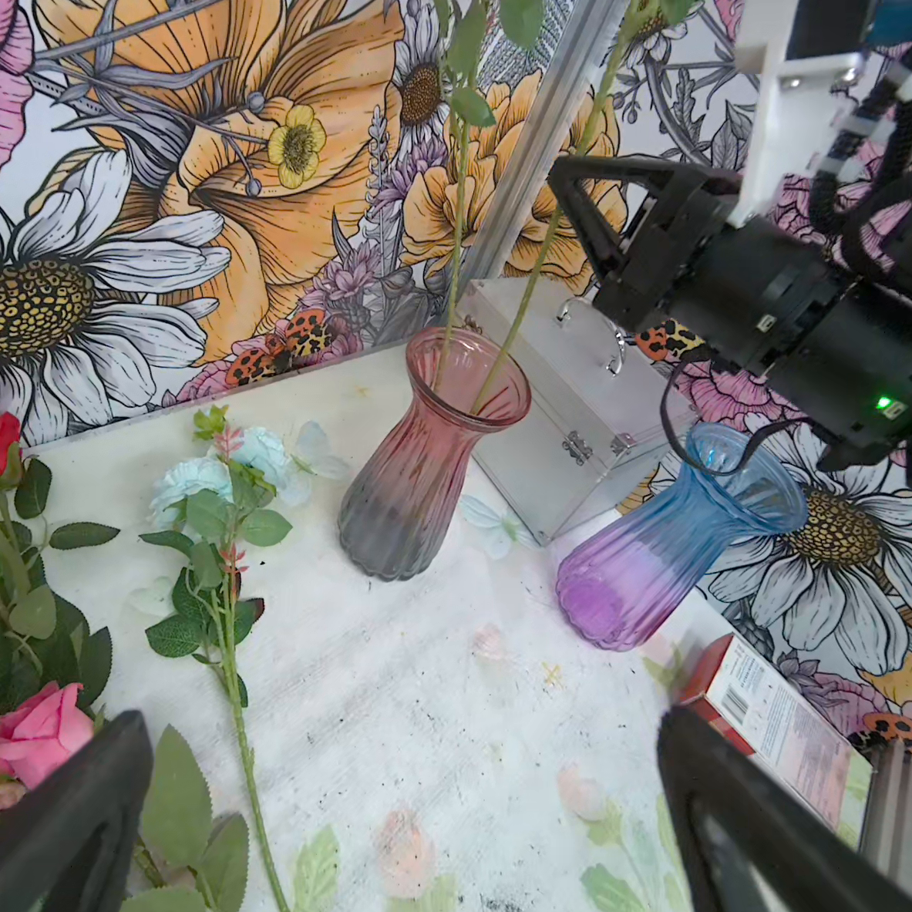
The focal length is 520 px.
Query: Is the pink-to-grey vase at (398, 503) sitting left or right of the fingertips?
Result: Looks like left.
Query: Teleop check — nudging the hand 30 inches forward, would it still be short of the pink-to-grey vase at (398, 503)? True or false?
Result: false
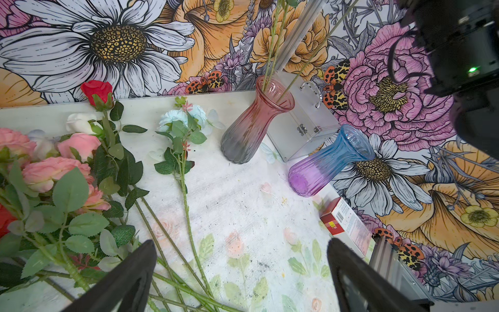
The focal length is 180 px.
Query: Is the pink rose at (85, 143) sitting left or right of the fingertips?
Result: Looks like left.
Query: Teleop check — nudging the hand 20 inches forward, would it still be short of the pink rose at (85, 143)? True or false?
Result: false
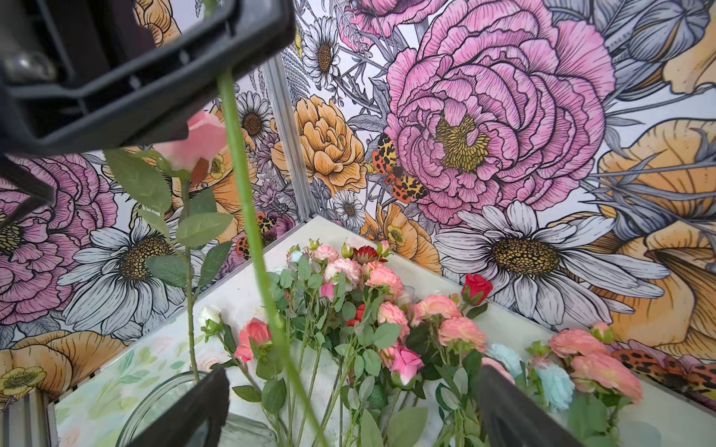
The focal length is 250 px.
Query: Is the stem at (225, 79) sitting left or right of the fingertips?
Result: Looks like left.
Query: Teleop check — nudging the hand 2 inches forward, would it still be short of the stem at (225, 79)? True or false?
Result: false
